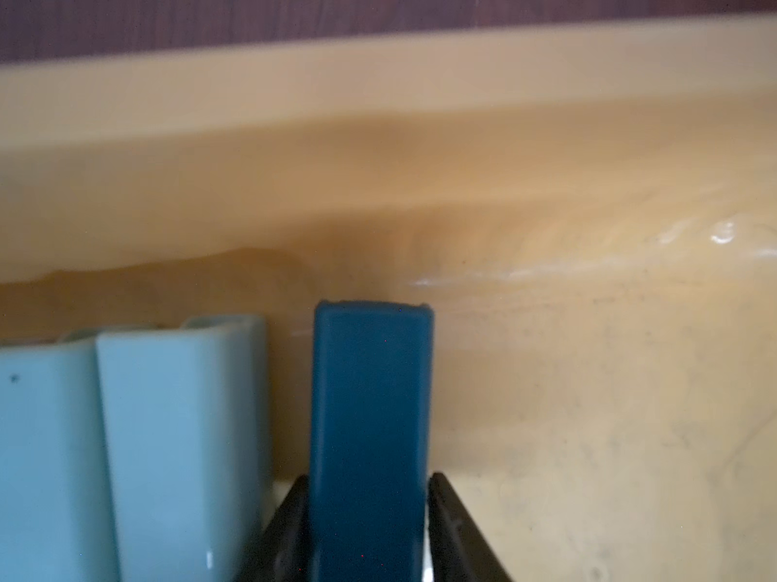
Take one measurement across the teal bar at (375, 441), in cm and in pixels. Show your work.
Physical span: about 2.9 cm
Edges: (310, 441), (428, 441)
Span in pixels = 428 - 310 = 118 px
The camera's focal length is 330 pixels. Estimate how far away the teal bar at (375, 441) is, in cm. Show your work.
Depth = focal length * physical span / span in pixels = 330 * 2.9 / 118 = 8.1 cm
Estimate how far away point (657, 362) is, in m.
0.113
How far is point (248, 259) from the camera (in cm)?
10.5
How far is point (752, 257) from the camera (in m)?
0.111
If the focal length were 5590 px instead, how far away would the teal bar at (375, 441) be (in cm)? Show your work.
Depth = focal length * physical span / span in pixels = 5590 * 2.9 / 118 = 137.4 cm
